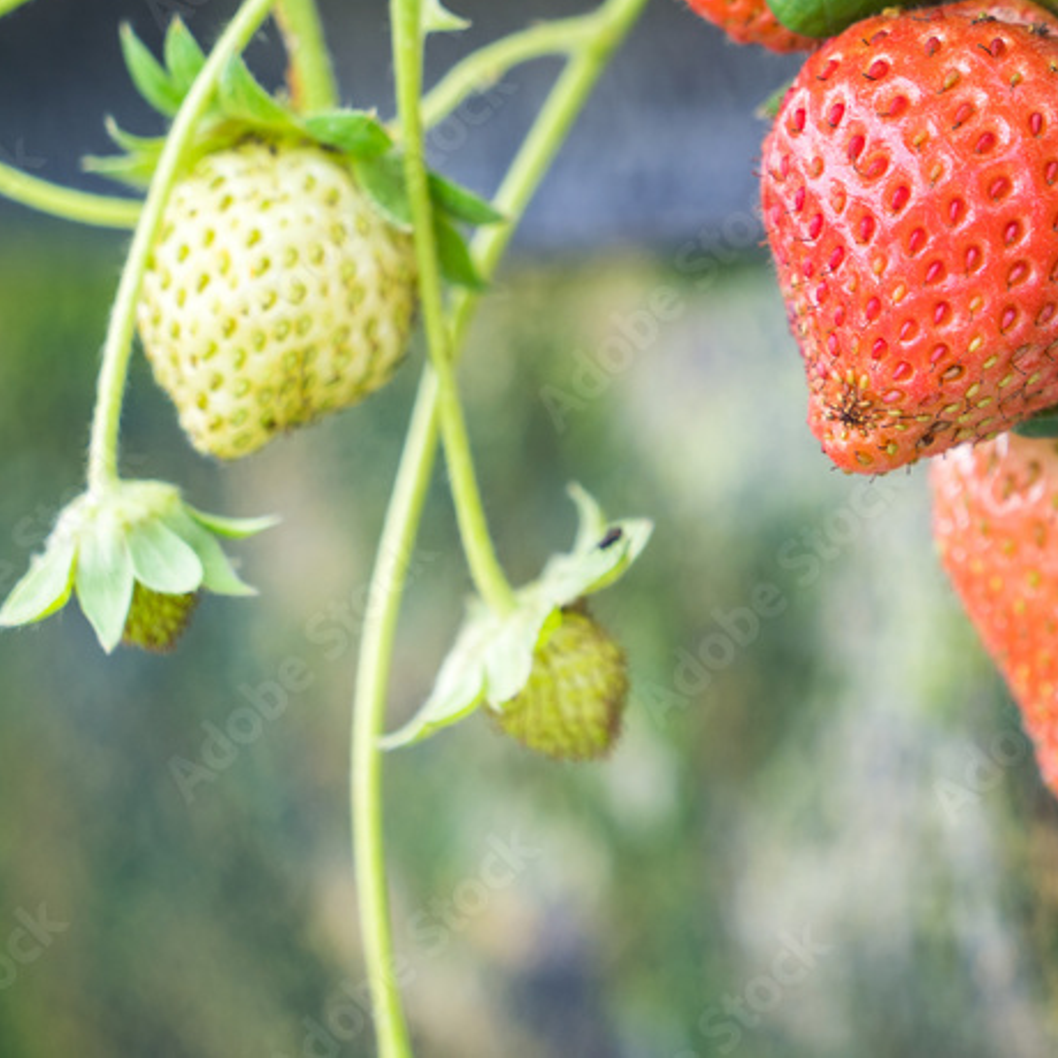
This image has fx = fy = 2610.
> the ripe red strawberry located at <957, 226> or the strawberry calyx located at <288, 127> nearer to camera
the ripe red strawberry
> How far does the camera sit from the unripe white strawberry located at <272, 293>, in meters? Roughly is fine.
approx. 0.22 meters
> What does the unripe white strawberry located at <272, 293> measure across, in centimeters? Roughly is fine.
approx. 2 centimeters
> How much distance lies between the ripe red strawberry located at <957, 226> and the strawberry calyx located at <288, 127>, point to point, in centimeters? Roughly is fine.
approx. 7 centimeters
